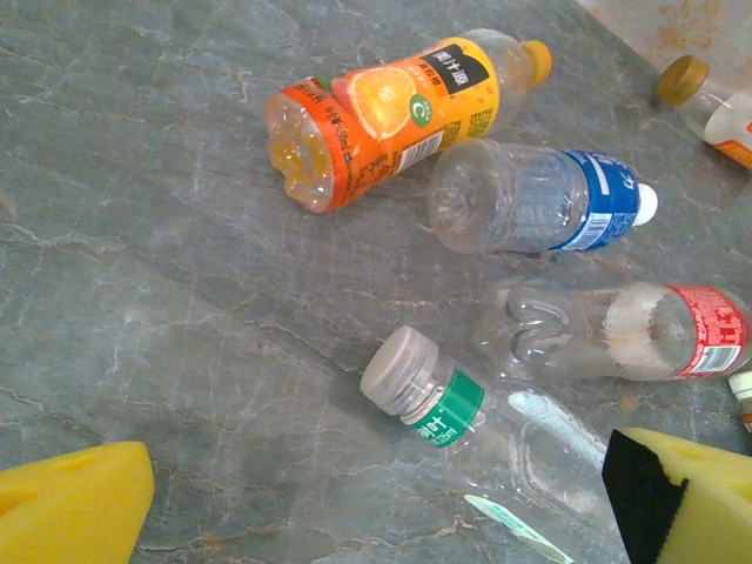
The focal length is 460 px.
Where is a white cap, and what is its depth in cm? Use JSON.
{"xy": [649, 199], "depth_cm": 30.9}
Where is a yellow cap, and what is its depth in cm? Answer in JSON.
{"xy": [683, 79], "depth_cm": 39.8}
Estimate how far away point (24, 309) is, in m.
0.196
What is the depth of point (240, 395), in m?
0.219
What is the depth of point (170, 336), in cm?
21.5
